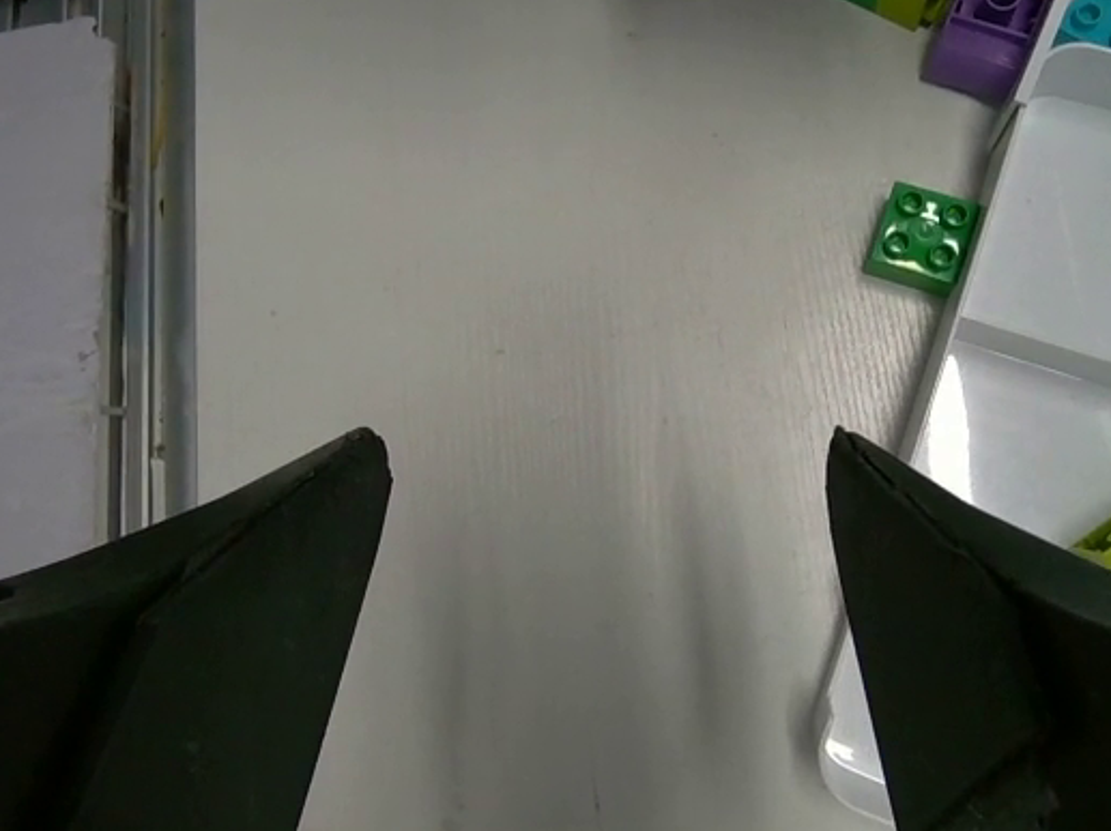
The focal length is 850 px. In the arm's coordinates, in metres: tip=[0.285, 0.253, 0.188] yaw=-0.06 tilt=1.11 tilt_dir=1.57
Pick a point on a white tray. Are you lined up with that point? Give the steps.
White tray: at (1105, 368)
Where the gripper would land, going straight down: (678, 500)
Offset right in the image ≈ 0.150 m
Offset up in the image ≈ 0.043 m
Image right, in the arm's axes = (cos(yaw), sin(yaw)) = (cos(-0.06), sin(-0.06)) = (0.998, -0.060)
Image up, in the arm's axes = (-sin(yaw), cos(yaw)) = (0.060, 0.998)
Move = offset right × image right + offset up × image up = 0.150 × (0.998, -0.060) + 0.043 × (0.060, 0.998) = (0.152, 0.034) m
New position = tip + move = (0.285, 0.253) + (0.152, 0.034) = (0.437, 0.287) m
Length of the move = √(0.152² + 0.034²) = 0.156 m
Lined up (within 0.02 m)? 0.156 ≥ 0.02, so no
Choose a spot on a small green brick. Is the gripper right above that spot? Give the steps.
Small green brick: at (920, 250)
Where the gripper would land, going straight down: (678, 500)
Offset right in the image ≈ 0.090 m
Offset up in the image ≈ 0.088 m
Image right, in the arm's axes = (cos(yaw), sin(yaw)) = (cos(-0.06), sin(-0.06)) = (0.998, -0.060)
Image up, in the arm's axes = (-sin(yaw), cos(yaw)) = (0.060, 0.998)
Move = offset right × image right + offset up × image up = 0.090 × (0.998, -0.060) + 0.088 × (0.060, 0.998) = (0.095, 0.082) m
New position = tip + move = (0.285, 0.253) + (0.095, 0.082) = (0.380, 0.335) m
Length of the move = √(0.095² + 0.082²) = 0.125 m
Lined up (within 0.02 m)? 0.125 ≥ 0.02, so no
